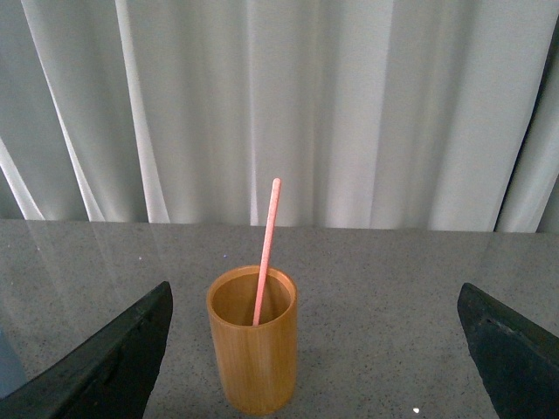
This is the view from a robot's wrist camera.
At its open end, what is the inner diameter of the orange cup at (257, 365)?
approximately 76 mm
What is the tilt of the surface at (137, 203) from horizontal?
approximately 87°
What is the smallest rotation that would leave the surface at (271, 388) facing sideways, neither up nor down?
approximately 1°
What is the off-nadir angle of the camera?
approximately 61°
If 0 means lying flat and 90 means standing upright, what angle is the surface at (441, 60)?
approximately 85°
